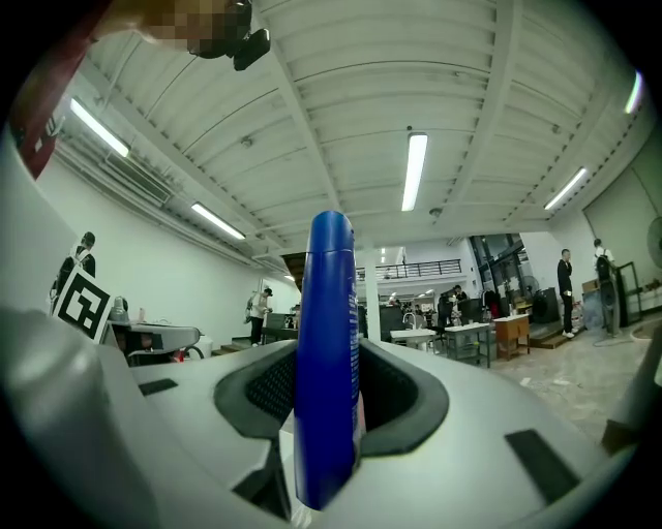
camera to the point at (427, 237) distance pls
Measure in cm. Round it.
about 310 cm
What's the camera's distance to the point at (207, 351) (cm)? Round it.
about 243 cm
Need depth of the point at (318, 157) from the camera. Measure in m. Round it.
about 1.56 m
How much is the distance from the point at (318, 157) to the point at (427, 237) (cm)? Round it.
about 280 cm
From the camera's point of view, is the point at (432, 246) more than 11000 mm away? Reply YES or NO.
NO
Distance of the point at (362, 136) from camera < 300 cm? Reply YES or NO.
YES
